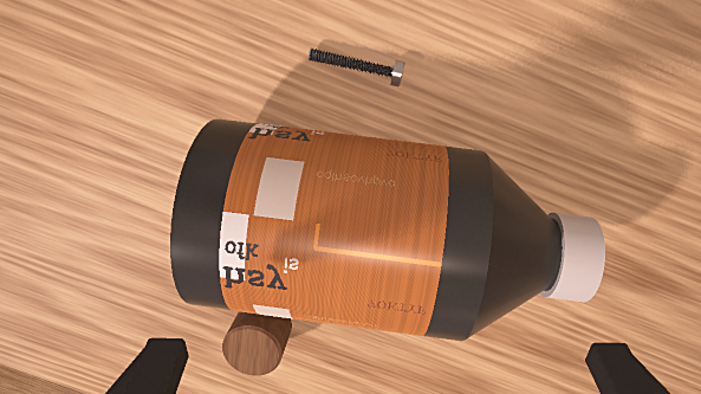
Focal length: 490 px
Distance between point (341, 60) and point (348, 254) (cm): 7.8 centimetres
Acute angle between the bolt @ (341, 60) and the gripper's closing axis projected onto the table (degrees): 10 degrees
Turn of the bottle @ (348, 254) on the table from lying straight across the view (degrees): 5 degrees
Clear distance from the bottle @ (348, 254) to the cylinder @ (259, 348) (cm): 2.4 centimetres
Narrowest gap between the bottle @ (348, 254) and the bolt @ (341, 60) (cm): 2.2 centimetres
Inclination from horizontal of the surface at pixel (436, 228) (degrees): 31 degrees
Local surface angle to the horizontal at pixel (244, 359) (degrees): 0 degrees
